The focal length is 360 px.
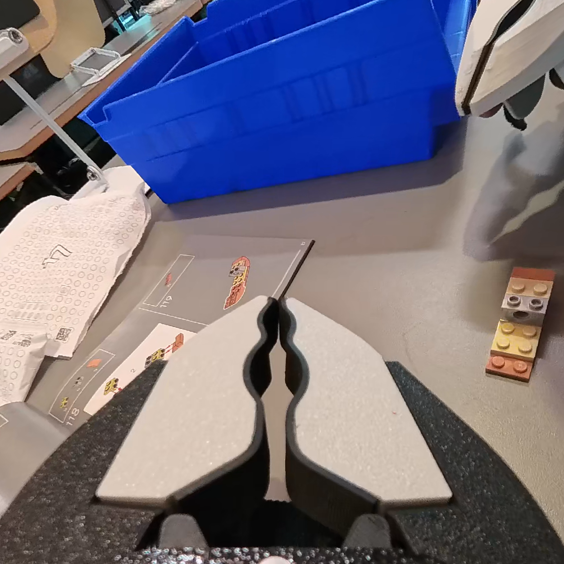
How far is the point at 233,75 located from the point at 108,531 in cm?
27.4

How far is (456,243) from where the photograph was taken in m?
0.215

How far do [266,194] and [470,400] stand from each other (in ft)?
0.792

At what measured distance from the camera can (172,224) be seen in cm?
36.7

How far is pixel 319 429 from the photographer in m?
0.072

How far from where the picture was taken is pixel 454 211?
0.232m

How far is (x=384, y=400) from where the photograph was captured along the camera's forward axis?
0.262 ft

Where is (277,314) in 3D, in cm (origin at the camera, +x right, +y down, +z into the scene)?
(-0.2, 1.2, 12.2)

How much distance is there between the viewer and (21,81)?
2069mm

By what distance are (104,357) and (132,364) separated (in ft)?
0.099

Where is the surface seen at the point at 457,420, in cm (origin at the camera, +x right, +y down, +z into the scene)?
(3.8, 3.0, 7.5)

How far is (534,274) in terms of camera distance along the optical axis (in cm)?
16.5

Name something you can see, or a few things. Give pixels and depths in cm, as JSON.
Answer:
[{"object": "open grey instruction booklet", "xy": [217, 275], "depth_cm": 27.9}, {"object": "white perforated paper bag", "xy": [48, 270], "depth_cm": 34.7}, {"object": "grey table", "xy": [385, 238], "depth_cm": 24.0}]

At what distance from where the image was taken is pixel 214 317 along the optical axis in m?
0.247
